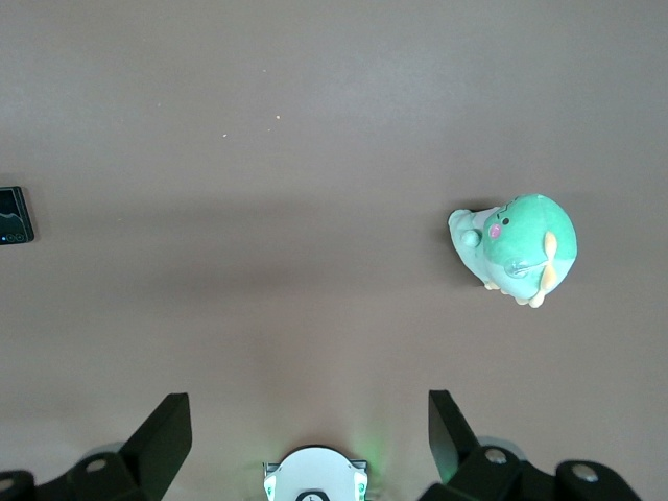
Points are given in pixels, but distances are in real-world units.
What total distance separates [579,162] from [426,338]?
35.5 cm

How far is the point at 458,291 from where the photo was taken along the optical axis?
0.644 metres

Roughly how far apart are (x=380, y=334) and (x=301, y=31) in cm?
46.4

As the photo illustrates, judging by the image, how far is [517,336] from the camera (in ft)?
2.195

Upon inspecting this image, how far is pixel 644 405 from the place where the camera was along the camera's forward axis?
710 millimetres

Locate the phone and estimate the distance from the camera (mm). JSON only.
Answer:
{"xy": [14, 215], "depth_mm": 586}

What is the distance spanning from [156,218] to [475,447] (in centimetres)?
59.1

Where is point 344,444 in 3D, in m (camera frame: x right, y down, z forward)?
(0.015, 0.345, 0.722)

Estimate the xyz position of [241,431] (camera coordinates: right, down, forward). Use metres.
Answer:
(-0.168, 0.317, 0.710)

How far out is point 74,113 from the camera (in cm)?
56.1

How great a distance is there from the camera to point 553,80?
561mm

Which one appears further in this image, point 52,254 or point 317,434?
point 317,434

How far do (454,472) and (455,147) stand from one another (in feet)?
1.770

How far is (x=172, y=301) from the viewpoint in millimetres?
641

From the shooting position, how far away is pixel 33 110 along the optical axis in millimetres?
559

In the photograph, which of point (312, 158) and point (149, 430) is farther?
point (312, 158)

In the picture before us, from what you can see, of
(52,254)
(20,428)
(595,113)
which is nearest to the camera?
(595,113)

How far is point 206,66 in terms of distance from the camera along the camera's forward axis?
21.58 inches
